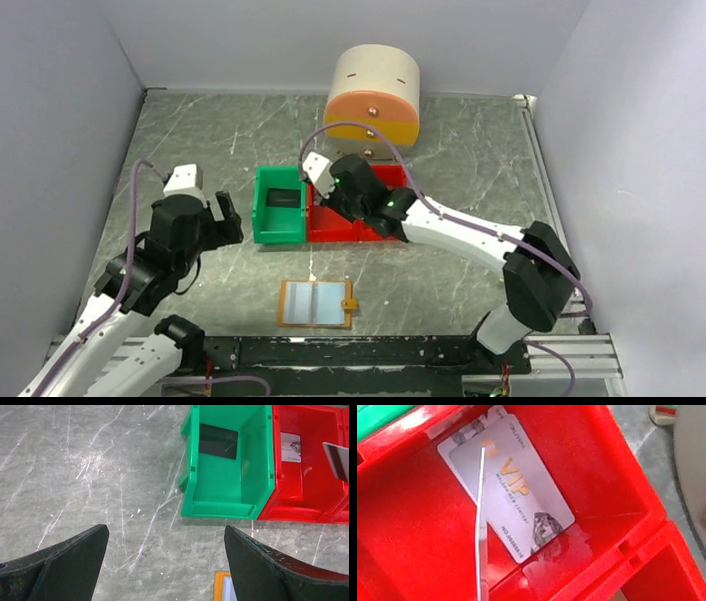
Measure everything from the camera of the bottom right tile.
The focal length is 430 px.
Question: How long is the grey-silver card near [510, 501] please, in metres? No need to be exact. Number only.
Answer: 0.09

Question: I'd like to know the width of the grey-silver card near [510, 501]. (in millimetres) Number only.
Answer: 50

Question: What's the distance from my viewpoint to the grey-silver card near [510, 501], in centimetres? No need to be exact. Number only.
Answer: 28

